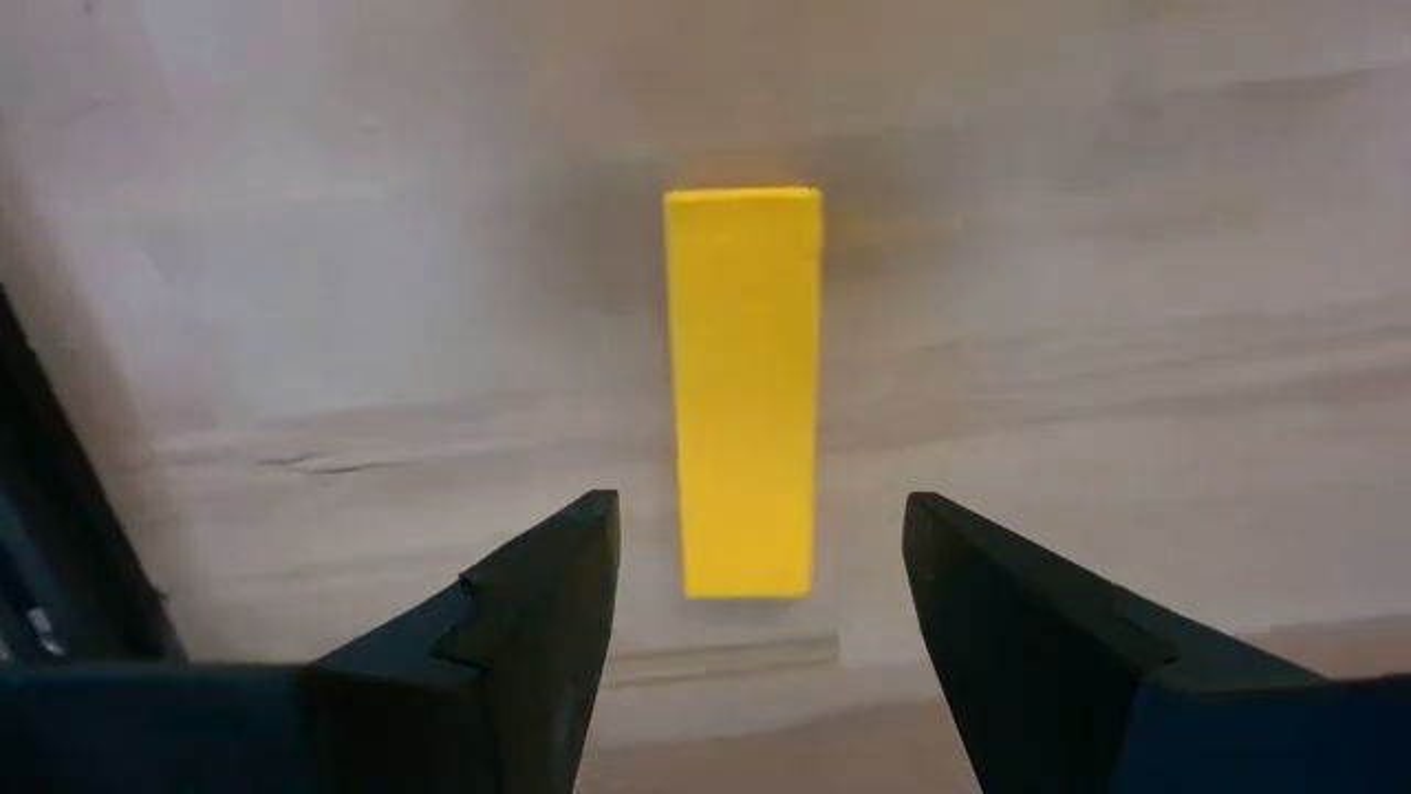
Edge to edge, how wide is the bar? [inches] Return JSON.

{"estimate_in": 1.1}

